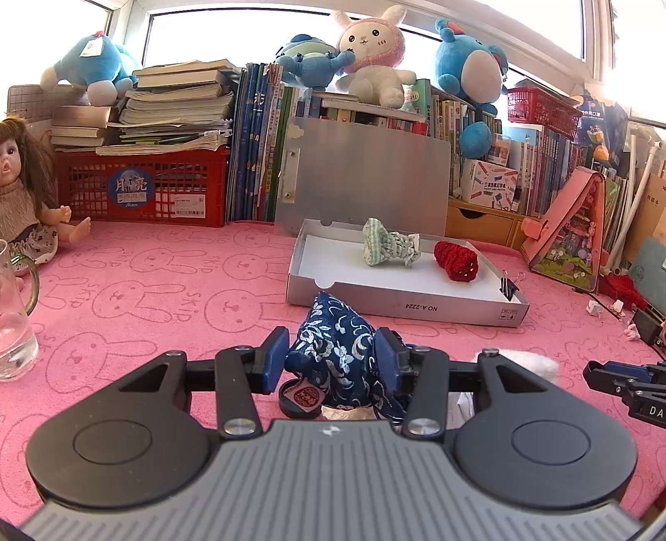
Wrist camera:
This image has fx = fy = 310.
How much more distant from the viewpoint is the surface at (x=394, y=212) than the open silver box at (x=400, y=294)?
~23.9 cm
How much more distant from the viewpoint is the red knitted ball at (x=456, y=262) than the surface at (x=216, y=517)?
~41.1 cm
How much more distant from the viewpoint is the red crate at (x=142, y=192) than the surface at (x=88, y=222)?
~13.5 cm
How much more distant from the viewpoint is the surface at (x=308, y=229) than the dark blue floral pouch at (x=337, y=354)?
~39.2 cm
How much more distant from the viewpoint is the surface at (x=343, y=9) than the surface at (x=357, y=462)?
~53.4 cm
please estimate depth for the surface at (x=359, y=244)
~53.5 cm
